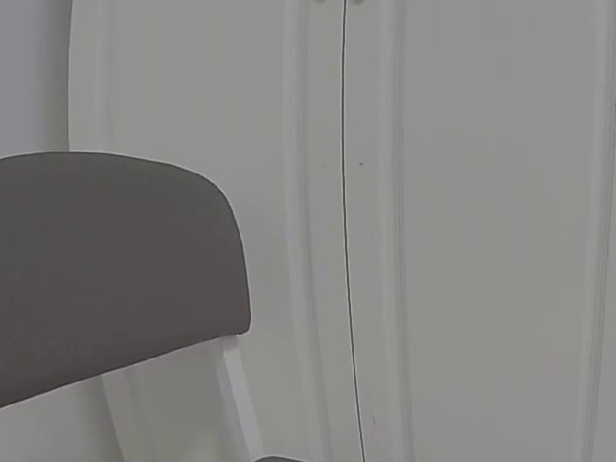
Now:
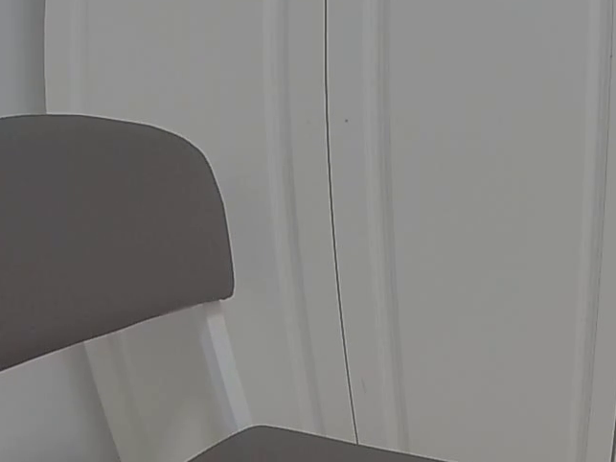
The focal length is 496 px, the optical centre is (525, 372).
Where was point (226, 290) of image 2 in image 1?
[243, 325]
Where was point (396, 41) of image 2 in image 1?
[410, 88]
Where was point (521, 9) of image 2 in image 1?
[530, 58]
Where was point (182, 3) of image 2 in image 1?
[204, 44]
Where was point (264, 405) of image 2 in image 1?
[276, 438]
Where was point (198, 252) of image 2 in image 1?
[217, 287]
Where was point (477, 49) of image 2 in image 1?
[488, 97]
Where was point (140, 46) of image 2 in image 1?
[162, 84]
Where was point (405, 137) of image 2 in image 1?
[418, 181]
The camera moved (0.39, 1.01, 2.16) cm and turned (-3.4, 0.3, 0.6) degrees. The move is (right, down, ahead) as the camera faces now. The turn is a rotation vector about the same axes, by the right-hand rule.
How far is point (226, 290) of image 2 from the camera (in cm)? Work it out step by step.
In image 1: (243, 325)
Lens distortion: too large to triangulate
Depth by eye ≈ 51.7 cm
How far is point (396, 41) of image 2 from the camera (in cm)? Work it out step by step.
In image 1: (410, 88)
Lens distortion: too large to triangulate
Depth by eye ≈ 51.5 cm
